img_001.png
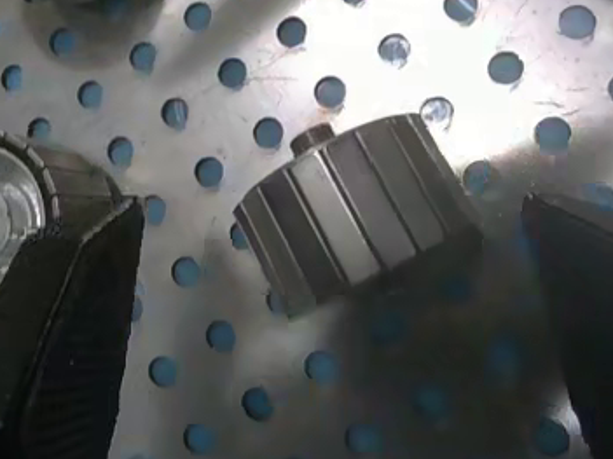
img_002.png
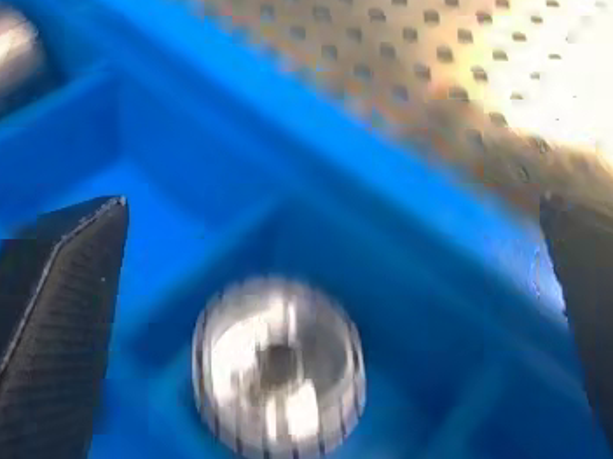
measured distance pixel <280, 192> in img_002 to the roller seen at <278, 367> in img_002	3.8 cm
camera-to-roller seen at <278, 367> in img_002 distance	14.2 cm
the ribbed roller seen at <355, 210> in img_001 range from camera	10.5 cm
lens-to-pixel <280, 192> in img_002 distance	15.3 cm
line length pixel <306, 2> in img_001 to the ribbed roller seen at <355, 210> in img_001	5.5 cm
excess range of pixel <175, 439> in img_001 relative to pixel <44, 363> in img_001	8.0 cm
